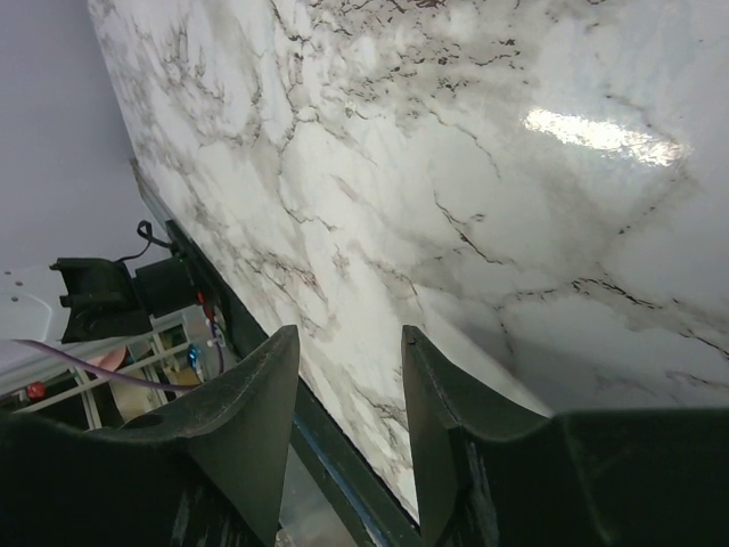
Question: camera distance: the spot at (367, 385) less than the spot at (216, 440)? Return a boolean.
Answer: false

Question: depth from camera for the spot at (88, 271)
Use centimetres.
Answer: 46.0 cm.

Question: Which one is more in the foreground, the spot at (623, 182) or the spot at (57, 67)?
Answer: Should be the spot at (623, 182).

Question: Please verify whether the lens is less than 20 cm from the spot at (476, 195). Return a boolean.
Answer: true

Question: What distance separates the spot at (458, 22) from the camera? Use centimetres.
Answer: Maybe 10.9 cm.

